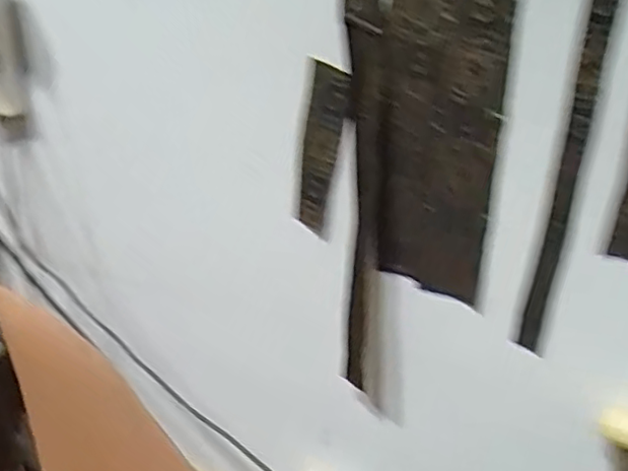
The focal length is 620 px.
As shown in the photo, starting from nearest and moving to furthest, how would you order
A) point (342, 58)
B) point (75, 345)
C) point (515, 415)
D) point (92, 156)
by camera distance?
1. point (75, 345)
2. point (342, 58)
3. point (515, 415)
4. point (92, 156)

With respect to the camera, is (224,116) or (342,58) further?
(224,116)

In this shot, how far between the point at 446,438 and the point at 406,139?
0.342m

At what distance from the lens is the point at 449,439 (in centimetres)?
69.8

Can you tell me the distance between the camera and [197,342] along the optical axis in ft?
2.718

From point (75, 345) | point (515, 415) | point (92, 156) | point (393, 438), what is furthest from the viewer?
point (92, 156)

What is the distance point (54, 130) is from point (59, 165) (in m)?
0.047

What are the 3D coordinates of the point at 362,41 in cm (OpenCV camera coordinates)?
(4.4, -17.6, 56.6)

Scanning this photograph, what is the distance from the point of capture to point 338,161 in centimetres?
62.7

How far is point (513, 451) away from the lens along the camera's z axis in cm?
66.6

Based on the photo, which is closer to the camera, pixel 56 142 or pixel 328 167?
pixel 328 167

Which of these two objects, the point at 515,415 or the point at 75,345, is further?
the point at 515,415

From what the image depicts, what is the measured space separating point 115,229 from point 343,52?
41.4 cm

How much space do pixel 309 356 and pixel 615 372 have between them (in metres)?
0.331

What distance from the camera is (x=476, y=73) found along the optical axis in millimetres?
536

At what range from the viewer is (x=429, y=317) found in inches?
25.63

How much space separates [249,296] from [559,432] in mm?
378

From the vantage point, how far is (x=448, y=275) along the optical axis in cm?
62.2

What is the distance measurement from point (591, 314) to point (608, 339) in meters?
0.029

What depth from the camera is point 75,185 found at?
2.721 feet

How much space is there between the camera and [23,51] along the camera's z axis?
756 millimetres

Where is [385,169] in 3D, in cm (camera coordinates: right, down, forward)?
(7.0, -6.5, 61.1)

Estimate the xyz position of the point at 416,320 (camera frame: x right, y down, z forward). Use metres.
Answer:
(0.108, 0.090, 0.661)
